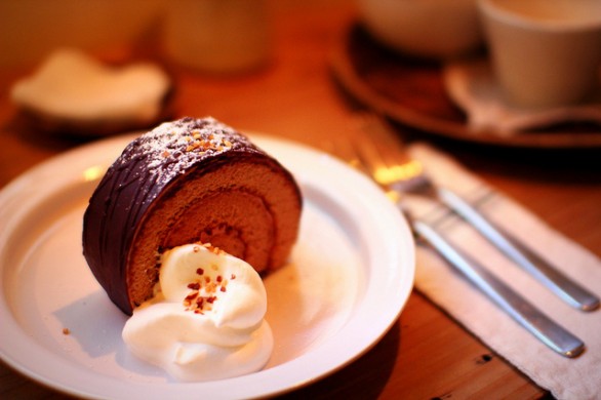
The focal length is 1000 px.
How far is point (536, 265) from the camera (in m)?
0.478
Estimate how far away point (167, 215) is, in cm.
42.0
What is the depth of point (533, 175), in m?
0.564
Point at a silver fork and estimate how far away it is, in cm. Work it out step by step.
Position in the image: (483, 277)
Opposite edges: (337, 148), (573, 357)
Size in pixels = √((573 − 337)² + (357 − 148)²) = 315 px
Physical size ≈ 14.4 cm
Depth = focal length × physical size ÷ size in pixels = 1000 × 14.4 ÷ 315 = 45.7 cm
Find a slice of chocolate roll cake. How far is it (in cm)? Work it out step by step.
Position in the image: (188, 206)
Opposite edges: (83, 237), (290, 175)
Size in pixels = √((290 − 83)² + (237 − 175)²) = 216 px
Physical size ≈ 9.3 cm
Depth = focal length × physical size ÷ size in pixels = 1000 × 9.3 ÷ 216 = 43.1 cm
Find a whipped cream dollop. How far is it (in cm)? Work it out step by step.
Position in the image: (203, 317)
Opposite edges: (123, 338), (266, 300)
Size in pixels = √((266 − 123)² + (338 − 300)²) = 148 px
Physical size ≈ 6.1 cm
Depth = focal length × physical size ÷ size in pixels = 1000 × 6.1 ÷ 148 = 41.2 cm
